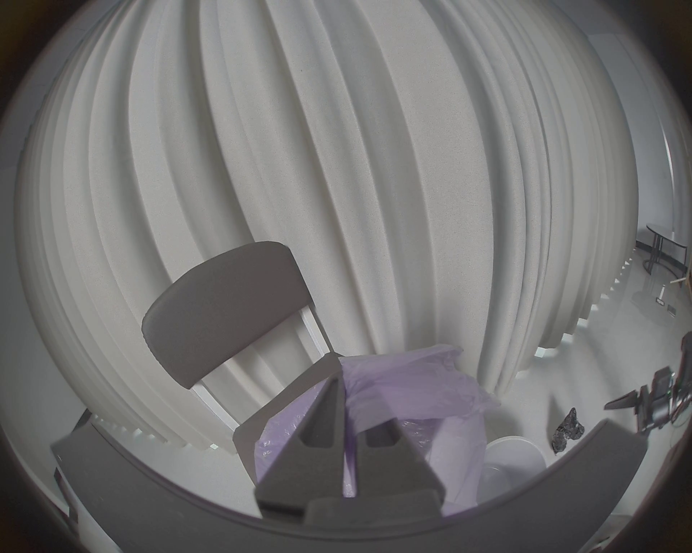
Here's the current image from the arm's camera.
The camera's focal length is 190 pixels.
Of the spot at <382, 341> and the spot at <197, 281>, the more distant from the viewpoint is the spot at <382, 341>.
The camera depth at the spot at <398, 117> is 0.287 m.
The distance of the spot at <398, 117> from the spot at <382, 341> is about 0.521 m.
